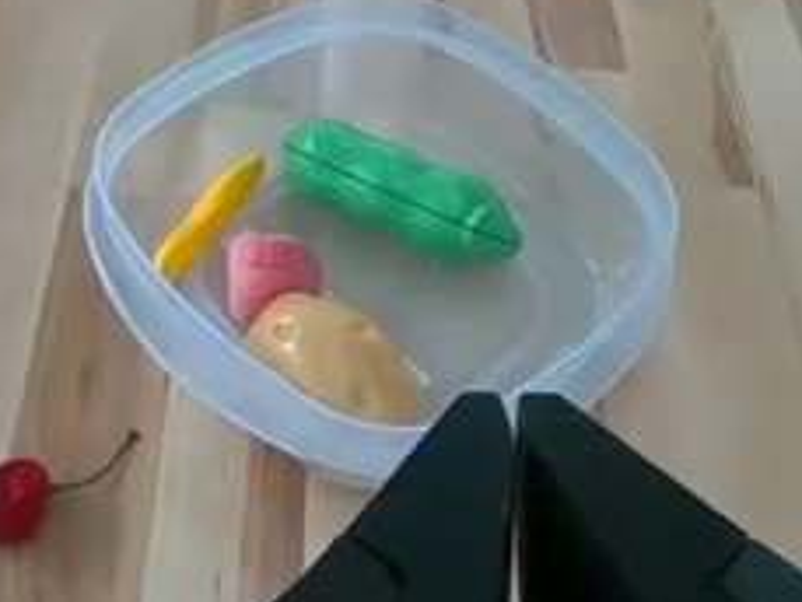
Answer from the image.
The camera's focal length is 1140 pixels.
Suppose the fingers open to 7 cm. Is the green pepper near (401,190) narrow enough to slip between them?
Yep
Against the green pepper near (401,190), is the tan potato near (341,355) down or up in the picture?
down
